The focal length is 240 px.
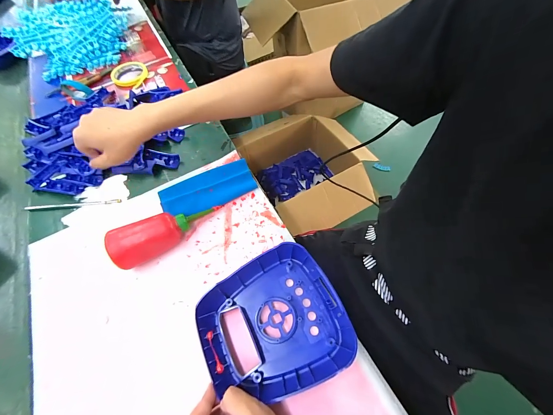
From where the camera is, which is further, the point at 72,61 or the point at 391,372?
the point at 72,61

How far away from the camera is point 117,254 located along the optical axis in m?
0.35

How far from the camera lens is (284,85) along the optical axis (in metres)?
0.33

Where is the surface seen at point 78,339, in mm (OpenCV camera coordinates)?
(-287, 192, 348)

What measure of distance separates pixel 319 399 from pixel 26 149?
2.409 ft

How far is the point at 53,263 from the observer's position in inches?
15.88

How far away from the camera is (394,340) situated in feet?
1.38

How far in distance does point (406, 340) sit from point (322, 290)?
204 mm

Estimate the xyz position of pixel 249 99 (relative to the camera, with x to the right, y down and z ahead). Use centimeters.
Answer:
(-3.8, -15.3, 34.1)

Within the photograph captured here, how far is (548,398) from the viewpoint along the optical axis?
0.25 metres

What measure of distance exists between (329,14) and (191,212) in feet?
3.33

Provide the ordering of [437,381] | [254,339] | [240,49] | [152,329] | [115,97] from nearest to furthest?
[254,339] < [152,329] < [437,381] < [115,97] < [240,49]

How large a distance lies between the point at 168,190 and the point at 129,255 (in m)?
0.14

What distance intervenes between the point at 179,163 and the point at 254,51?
1.36 metres

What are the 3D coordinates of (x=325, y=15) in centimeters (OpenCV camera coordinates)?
(19.4, -76.7, 96.1)

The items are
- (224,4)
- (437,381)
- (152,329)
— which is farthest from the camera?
(224,4)

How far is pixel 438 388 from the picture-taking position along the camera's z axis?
411 millimetres

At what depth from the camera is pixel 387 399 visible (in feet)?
0.93

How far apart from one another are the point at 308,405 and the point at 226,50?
1.18 meters

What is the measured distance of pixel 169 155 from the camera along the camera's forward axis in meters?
0.50

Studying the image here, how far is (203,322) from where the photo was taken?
0.32 metres

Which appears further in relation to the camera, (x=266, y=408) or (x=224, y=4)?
(x=224, y=4)

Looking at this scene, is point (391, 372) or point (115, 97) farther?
point (115, 97)
